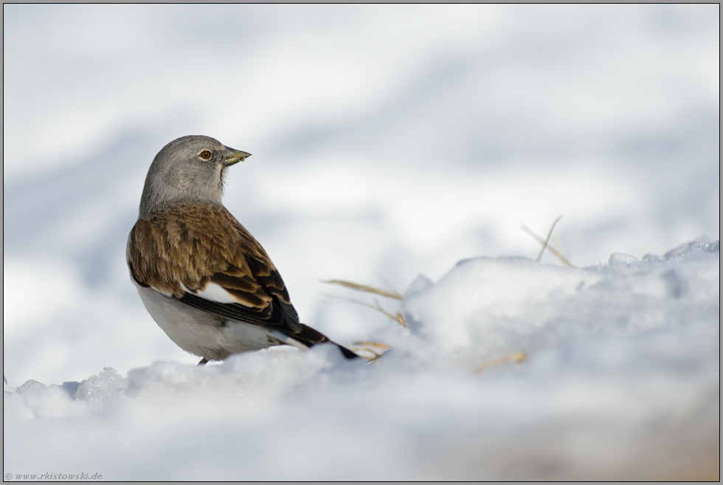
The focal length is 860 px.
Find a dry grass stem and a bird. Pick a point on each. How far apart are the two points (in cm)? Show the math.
Dry grass stem: pixel (373, 307), depth ≈ 45.1 cm
Bird: pixel (207, 261), depth ≈ 47.6 cm
Offset across the image ≈ 9.5 cm
Depth offset = 47.6 - 45.1 = 2.5 cm
Distance = √(offset across the image² + depth offset²) = √(9.5² + 2.5²) = 9.8 cm
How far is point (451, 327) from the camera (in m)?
0.341
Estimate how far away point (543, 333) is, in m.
0.334
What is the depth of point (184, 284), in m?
0.471
